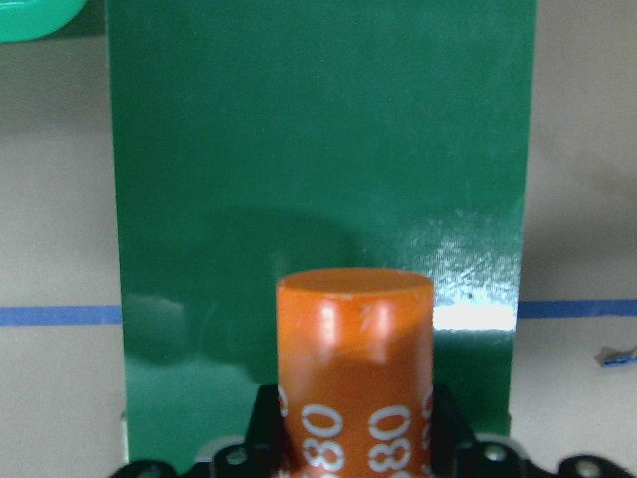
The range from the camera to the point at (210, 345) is 6.7 inches.
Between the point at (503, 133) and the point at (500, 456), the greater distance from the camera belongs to the point at (503, 133).
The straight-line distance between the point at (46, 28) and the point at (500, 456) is 8.7 inches.
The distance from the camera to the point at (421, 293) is 5.0 inches.
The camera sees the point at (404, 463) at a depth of 5.0 inches.
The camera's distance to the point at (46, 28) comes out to 7.4 inches.
